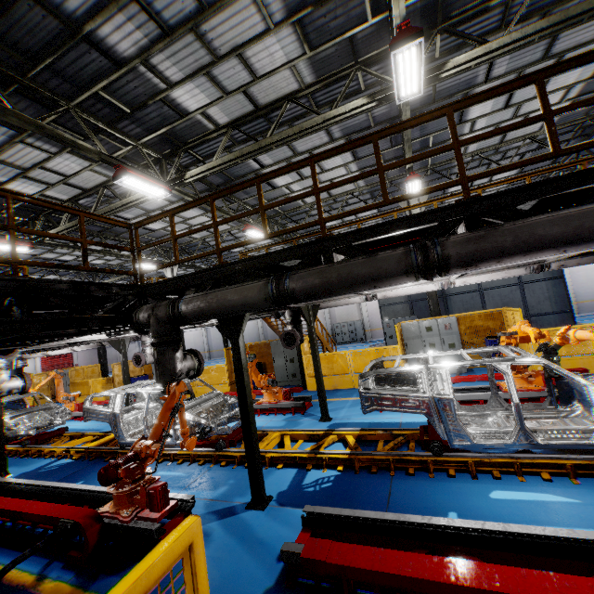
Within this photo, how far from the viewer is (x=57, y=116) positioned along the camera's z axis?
7625mm

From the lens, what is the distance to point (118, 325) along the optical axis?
213 inches

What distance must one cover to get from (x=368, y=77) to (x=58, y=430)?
50.9 feet

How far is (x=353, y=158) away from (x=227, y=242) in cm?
1139

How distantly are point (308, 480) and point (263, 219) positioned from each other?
15.9 ft

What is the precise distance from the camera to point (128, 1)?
5410 millimetres

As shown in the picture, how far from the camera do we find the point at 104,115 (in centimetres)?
793

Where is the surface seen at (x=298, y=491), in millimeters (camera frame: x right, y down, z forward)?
(25, 3447, 5266)

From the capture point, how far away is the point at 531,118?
12.0 feet

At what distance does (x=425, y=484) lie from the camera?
16.0 ft

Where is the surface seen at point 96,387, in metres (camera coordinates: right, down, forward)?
(-11.96, 5.41, 17.77)

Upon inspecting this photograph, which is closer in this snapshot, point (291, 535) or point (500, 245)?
point (500, 245)

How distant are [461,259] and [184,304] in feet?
13.6

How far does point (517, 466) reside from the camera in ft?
15.5

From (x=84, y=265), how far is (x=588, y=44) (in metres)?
13.5

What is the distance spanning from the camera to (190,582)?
3.68 ft

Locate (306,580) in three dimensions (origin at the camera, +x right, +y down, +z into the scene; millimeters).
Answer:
(113, 3278, 3434)

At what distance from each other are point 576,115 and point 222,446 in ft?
56.2

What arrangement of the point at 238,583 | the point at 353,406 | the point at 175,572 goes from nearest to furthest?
the point at 238,583, the point at 175,572, the point at 353,406

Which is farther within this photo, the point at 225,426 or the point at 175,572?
the point at 225,426

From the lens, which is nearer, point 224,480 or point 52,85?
point 224,480

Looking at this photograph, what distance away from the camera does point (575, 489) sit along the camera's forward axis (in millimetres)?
4219

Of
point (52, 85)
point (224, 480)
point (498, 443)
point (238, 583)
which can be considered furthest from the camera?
point (52, 85)
